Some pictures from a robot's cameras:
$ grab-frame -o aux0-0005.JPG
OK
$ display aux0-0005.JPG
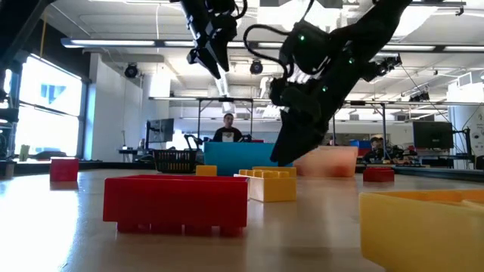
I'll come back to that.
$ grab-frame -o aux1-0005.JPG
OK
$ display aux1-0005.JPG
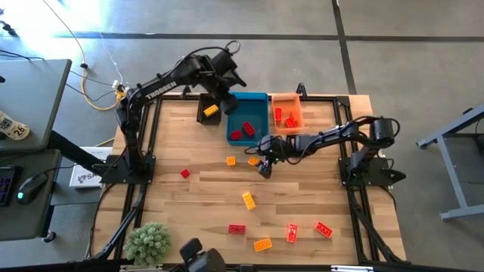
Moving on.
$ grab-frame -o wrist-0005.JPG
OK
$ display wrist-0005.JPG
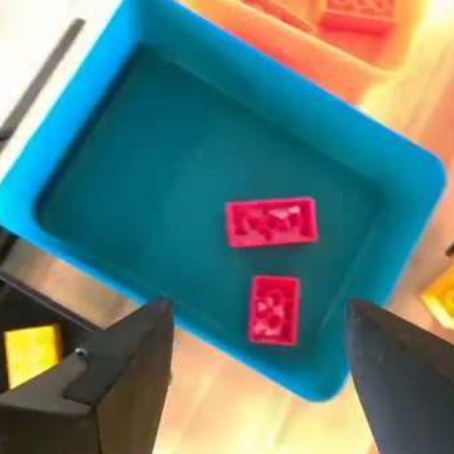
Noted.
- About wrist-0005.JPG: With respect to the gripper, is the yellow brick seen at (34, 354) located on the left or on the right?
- left
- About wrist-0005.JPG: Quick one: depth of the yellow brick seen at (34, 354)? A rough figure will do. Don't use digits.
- thirty-one centimetres
